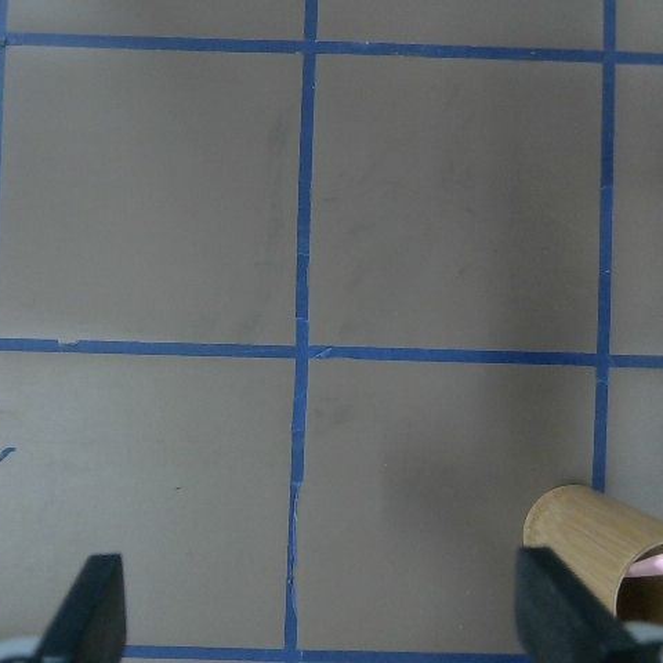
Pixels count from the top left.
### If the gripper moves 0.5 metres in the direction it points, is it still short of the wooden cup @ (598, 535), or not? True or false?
false

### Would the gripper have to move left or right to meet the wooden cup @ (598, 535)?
right

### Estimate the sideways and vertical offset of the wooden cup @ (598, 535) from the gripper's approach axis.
right by 0.202 metres; down by 0.098 metres

